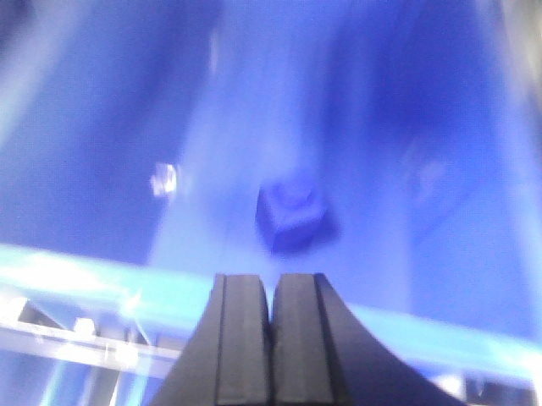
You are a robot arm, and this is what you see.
At what distance from the camera does the bin near [440, 127] appear in cm? Leave out the unit.
41.6
As seen in the photo, which lies farther from the camera: pixel [302, 56] or pixel [106, 24]?
pixel [302, 56]
Which one is more distant from the lens: pixel [539, 344] or pixel [262, 309]?
pixel [539, 344]
Depth estimate for pixel [204, 369], please. (Unit: cm) Leave out the unit.
7.5
Of pixel [185, 204] and pixel [445, 320], which lies nearer to the camera?
pixel [445, 320]
What is the distance between pixel [106, 24] and the bin near [440, 127], measured point to point in cm? Leave out the unit.
32.6
Estimate the real-world distance between pixel [302, 56] and pixel [445, 320]. (Unit: cm) Leave out the unit.
39.6
